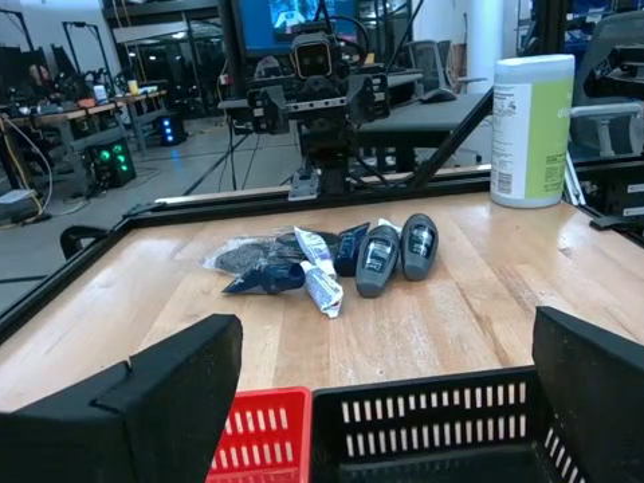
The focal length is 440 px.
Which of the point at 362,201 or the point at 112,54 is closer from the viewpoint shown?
the point at 362,201

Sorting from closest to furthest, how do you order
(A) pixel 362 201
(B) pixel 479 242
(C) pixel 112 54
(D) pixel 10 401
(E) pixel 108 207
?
(D) pixel 10 401
(B) pixel 479 242
(A) pixel 362 201
(E) pixel 108 207
(C) pixel 112 54

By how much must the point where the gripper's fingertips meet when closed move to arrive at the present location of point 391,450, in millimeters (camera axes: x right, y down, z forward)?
(28, 114, 166)

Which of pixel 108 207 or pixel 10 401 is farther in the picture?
pixel 108 207

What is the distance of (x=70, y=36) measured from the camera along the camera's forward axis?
4.69 m

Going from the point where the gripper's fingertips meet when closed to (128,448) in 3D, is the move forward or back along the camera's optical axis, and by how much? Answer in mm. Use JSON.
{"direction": "back", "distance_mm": 47}

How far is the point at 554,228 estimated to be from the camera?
56.6 cm

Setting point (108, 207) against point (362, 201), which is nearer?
point (362, 201)

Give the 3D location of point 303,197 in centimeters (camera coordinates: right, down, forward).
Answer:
(-3.0, -7.6, 76.2)

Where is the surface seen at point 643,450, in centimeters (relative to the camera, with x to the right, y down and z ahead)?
(5.3, 3.4, 6.8)

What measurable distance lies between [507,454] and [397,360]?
0.383 feet

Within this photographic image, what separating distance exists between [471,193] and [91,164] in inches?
189.01

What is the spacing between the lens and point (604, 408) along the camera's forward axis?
0.250ft

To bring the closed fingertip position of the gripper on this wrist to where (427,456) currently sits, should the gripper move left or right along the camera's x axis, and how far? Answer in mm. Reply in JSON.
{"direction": "right", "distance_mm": 52}

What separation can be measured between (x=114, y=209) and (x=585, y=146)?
11.870 feet

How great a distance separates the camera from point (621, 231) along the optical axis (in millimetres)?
530

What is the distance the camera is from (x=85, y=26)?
15.456 feet

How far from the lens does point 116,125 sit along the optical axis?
5.07 meters

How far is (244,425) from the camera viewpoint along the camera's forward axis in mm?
272

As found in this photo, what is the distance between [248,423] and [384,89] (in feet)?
1.43

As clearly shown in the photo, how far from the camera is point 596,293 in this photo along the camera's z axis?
414 millimetres

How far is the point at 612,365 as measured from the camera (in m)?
0.07

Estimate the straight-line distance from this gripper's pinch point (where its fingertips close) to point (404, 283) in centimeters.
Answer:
38.1

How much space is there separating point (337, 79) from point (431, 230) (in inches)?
9.26

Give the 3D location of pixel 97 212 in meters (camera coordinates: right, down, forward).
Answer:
(-1.955, -0.253, 3.891)

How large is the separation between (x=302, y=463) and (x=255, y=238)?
1.578 ft

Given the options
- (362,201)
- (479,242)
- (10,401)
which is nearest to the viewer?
(10,401)
